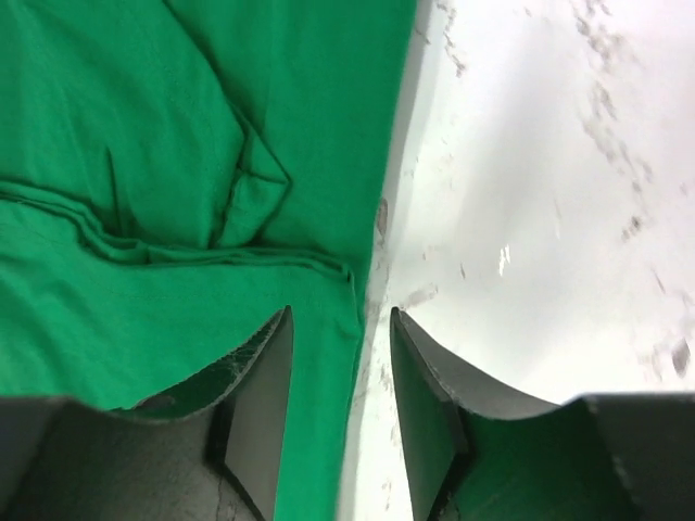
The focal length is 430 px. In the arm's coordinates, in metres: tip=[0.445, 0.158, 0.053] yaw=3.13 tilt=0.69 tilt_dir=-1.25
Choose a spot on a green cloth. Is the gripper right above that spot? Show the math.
Green cloth: pixel (193, 145)
Going straight down, the gripper lands at: (362, 291)
Error right in the image ≈ -0.070 m
Error up in the image ≈ 0.061 m
Image right, in the arm's axes = (cos(yaw), sin(yaw)) = (cos(3.13), sin(3.13)) = (-1.000, 0.012)
Image up, in the arm's axes = (-sin(yaw), cos(yaw)) = (-0.012, -1.000)
Move = error right * image right + error up * image up = -0.070 * (-1.000, 0.012) + 0.061 * (-0.012, -1.000) = (0.069, -0.062) m
New position = tip + move = (0.445, 0.158) + (0.069, -0.062) = (0.514, 0.096) m
Distance to move = sqrt(0.069^2 + (-0.062)^2) = 0.093 m
Lined up (within 0.02 m)? 0.093 >= 0.02, so no
